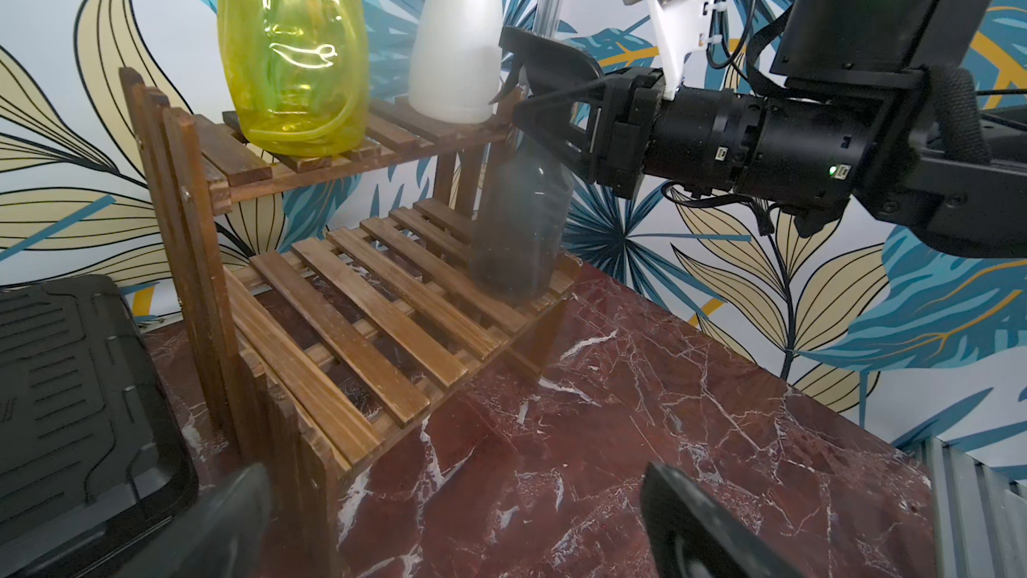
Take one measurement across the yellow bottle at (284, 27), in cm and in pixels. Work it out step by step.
Real span ≈ 7.8 cm
Opposite edges: (218, 35), (363, 19)
Span in the image = √((363 - 218)² + (35 - 19)²) = 146 px
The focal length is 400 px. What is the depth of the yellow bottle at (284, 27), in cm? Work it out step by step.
Distance from the camera = focal length × real span / span in the image = 400 × 7.8 / 146 = 21.4 cm
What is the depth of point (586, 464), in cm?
42.4
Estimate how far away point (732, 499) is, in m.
0.42
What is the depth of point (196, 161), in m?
0.20
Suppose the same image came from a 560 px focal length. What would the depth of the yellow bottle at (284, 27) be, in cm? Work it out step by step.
Distance from the camera = focal length × real span / span in the image = 560 × 7.8 / 146 = 29.9 cm
